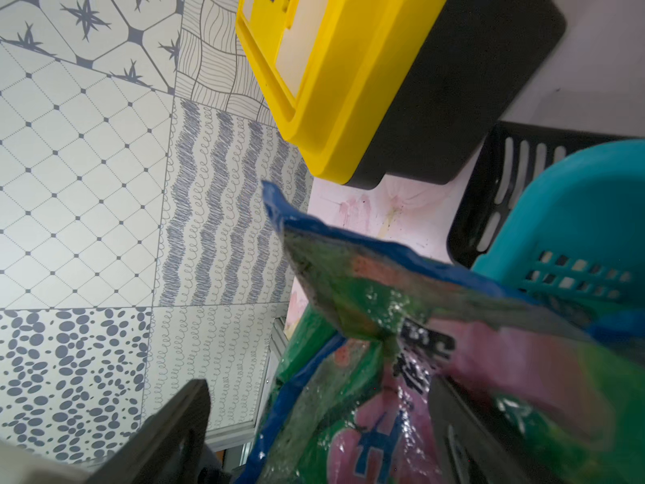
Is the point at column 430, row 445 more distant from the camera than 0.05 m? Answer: yes
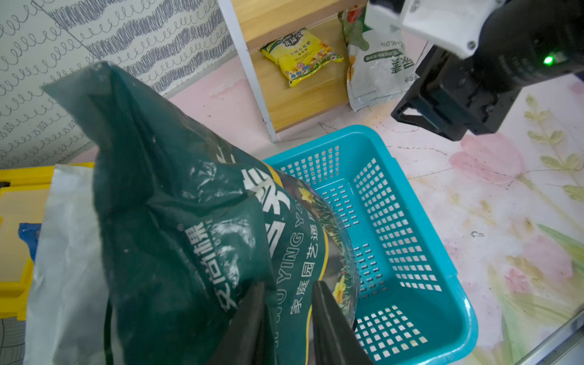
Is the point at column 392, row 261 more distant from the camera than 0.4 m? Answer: no
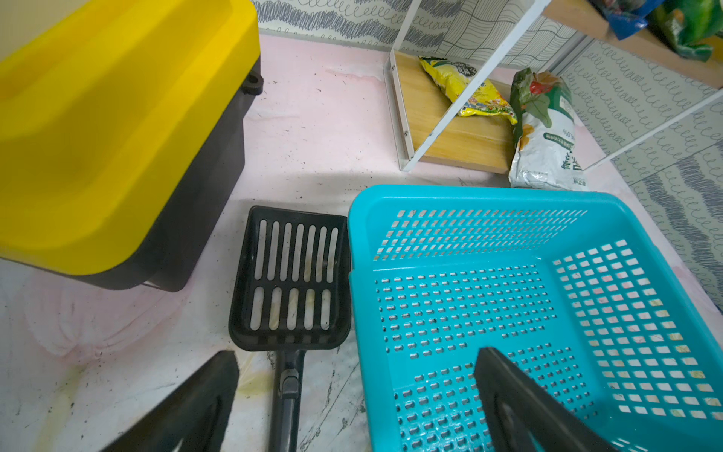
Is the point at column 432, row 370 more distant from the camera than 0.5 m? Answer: no
